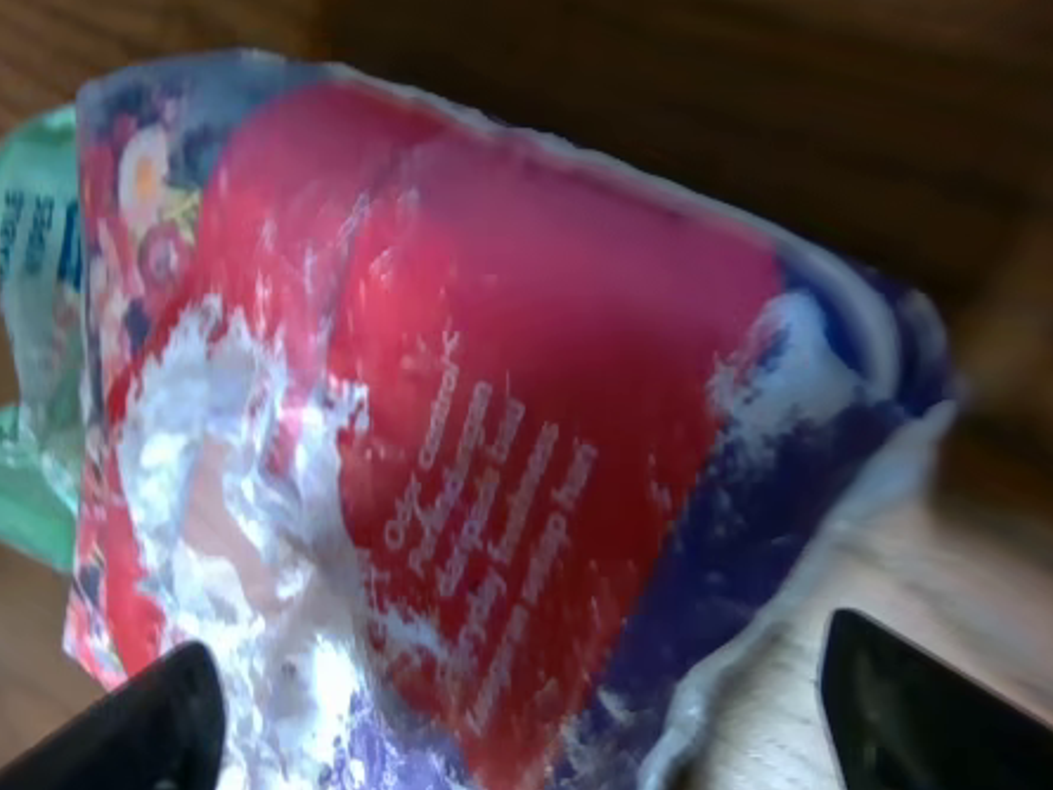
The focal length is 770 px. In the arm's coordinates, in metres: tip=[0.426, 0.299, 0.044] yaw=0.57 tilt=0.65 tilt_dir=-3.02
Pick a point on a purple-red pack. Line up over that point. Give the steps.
Purple-red pack: pixel (502, 400)
Spot straight below the gripper: (497, 694)
Gap right in the image ≈ 0.007 m
Gap up in the image ≈ 0.038 m
Image right, in the arm's axes = (cos(yaw), sin(yaw)) = (cos(0.57), sin(0.57)) = (0.842, 0.540)
Image up, in the arm's axes = (-sin(yaw), cos(yaw)) = (-0.540, 0.842)
Move = gap right × image right + gap up × image up = 0.007 × (0.842, 0.540) + 0.038 × (-0.540, 0.842) = (-0.015, 0.036) m
Goal = tip + move = (0.426, 0.299) + (-0.015, 0.036) = (0.411, 0.335) m
Distance to move = √((-0.015)² + 0.036²) = 0.039 m
Lined up already (within 0.02 m)? 0.039 ≥ 0.02, so no
